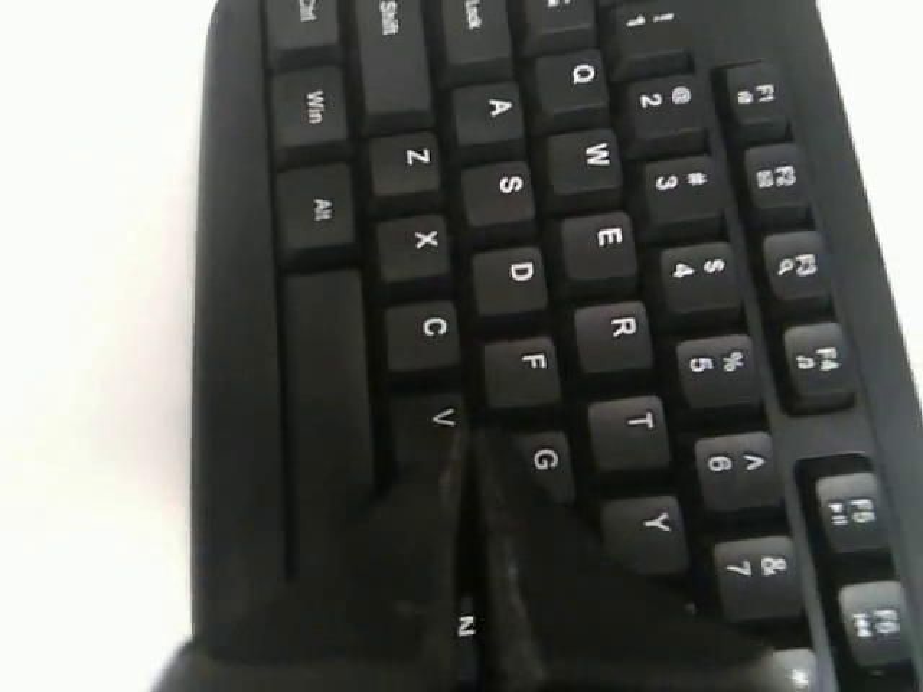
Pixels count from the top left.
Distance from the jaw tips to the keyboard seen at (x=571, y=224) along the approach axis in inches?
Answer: 1.8 in
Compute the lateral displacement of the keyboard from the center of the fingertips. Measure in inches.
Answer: 0.9 in to the right
